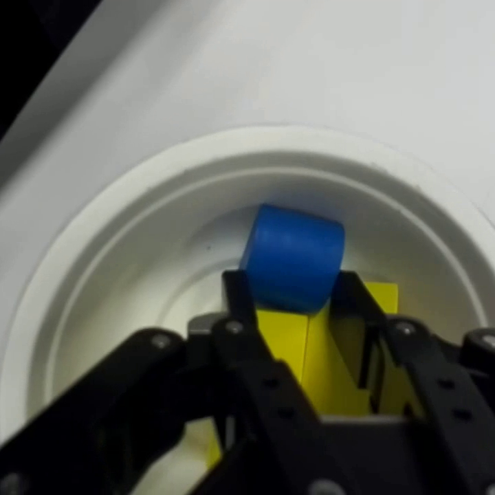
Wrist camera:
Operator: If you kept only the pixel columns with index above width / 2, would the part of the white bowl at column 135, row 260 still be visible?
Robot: No
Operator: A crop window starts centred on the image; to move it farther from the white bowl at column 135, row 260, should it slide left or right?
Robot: Right
